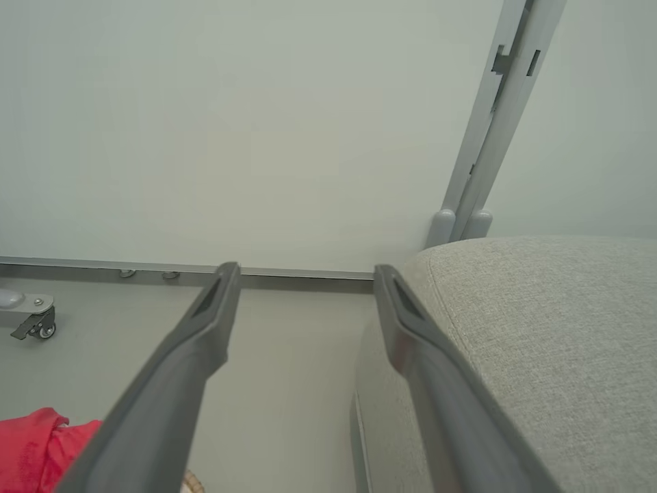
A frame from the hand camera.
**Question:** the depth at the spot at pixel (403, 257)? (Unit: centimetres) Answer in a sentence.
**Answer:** The image puts the spot at pixel (403, 257) at a depth of 70.0 cm.

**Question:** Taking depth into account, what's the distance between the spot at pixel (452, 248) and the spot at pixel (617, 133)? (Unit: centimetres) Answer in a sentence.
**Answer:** The estimated distance from the spot at pixel (617, 133) to the spot at pixel (452, 248) is 43.9 cm.

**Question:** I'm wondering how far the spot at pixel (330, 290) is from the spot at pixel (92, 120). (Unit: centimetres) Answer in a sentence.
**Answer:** The distance separating the spot at pixel (92, 120) and the spot at pixel (330, 290) is roughly 56.5 cm.

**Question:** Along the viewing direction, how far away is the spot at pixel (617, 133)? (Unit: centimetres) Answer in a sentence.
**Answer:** The distance between the camera and the spot at pixel (617, 133) comes out to 57.4 cm.

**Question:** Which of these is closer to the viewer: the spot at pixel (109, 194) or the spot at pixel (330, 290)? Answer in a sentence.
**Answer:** Of the spot at pixel (109, 194) and the spot at pixel (330, 290), the shallower in depth is the spot at pixel (109, 194).

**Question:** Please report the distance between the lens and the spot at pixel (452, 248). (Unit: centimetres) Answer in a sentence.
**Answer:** The estimated depth of the spot at pixel (452, 248) from the camera is 37.1 cm.

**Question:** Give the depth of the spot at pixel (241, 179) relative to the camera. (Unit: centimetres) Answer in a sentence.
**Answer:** The estimated depth of the spot at pixel (241, 179) from the camera is 57.9 cm.

